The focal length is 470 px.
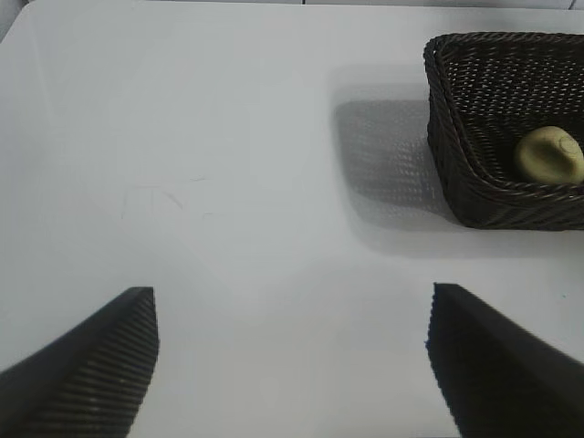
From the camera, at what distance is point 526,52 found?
0.466 meters

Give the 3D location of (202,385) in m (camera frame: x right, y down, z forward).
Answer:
(-0.069, 0.129, 0.342)

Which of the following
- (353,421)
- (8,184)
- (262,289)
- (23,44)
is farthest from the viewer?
(23,44)

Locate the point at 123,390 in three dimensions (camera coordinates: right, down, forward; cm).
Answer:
(-3.6, 3.8, 10.0)

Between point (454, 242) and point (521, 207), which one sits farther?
point (454, 242)

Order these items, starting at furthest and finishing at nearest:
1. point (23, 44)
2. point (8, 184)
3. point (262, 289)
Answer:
point (23, 44) → point (8, 184) → point (262, 289)

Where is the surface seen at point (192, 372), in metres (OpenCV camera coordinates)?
(-0.077, 0.122, 0.347)

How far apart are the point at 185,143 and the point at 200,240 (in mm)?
124

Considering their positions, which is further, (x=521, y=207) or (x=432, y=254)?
(x=432, y=254)

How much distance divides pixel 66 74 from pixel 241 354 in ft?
1.307

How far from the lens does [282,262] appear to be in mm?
408

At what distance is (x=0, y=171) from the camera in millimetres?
457

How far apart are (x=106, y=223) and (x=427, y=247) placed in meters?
0.290

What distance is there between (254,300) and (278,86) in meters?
0.280

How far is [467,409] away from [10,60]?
0.630 metres

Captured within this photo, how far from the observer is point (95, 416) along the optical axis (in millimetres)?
86

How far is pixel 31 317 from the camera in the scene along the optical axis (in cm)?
36.7

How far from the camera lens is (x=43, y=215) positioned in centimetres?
42.6

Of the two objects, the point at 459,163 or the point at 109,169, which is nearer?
the point at 459,163

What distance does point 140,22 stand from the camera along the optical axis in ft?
2.033

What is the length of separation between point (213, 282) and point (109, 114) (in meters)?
0.242

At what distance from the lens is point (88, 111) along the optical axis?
514 mm

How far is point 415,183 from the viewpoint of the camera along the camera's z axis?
0.473 meters
